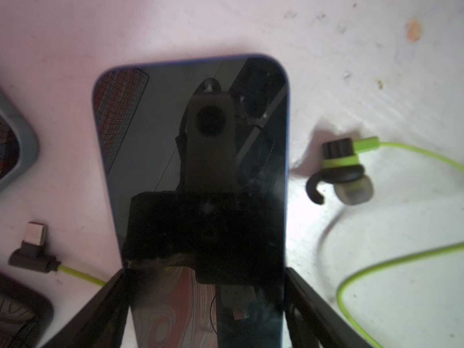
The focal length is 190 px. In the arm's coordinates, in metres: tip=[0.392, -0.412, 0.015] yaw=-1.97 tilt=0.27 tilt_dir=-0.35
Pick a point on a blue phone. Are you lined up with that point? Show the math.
Blue phone: pixel (189, 150)
Spot straight below the gripper: (204, 281)
Gap right in the image: about -0.005 m
Gap up in the image: about 0.061 m
Image right, in the arm's axes = (cos(yaw), sin(yaw)) = (cos(-1.97), sin(-1.97)) = (-0.389, -0.921)
Image up, in the arm's axes = (-sin(yaw), cos(yaw)) = (0.921, -0.389)
Move = gap right * image right + gap up * image up = -0.005 * (-0.389, -0.921) + 0.061 * (0.921, -0.389) = (0.058, -0.019) m
Goal = tip + move = (0.392, -0.412) + (0.058, -0.019) = (0.450, -0.431) m
Length of the move = sqrt(0.058^2 + (-0.019)^2) = 0.061 m
Lined up (within 0.02 m)? 0.061 >= 0.02, so no
